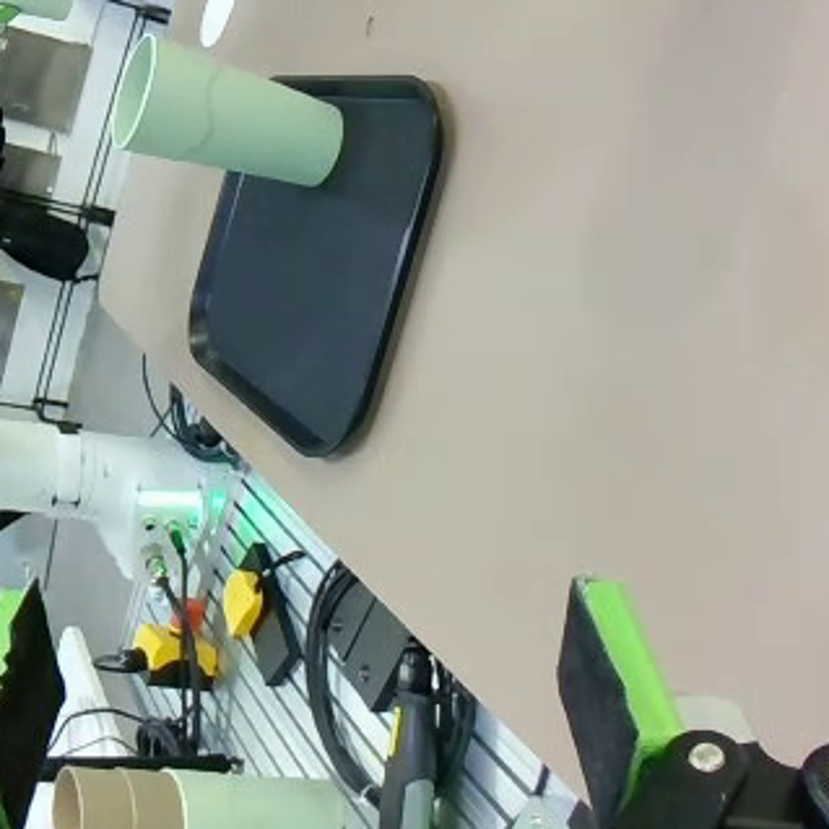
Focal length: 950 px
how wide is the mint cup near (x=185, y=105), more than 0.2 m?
No
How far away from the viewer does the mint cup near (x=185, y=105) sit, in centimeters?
Approx. 62.8 cm
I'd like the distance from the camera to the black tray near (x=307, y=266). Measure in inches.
Approx. 28.1 in
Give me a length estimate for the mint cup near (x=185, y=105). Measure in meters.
Approx. 0.171 m
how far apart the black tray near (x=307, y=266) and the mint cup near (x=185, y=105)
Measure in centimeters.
Approx. 15.9 cm
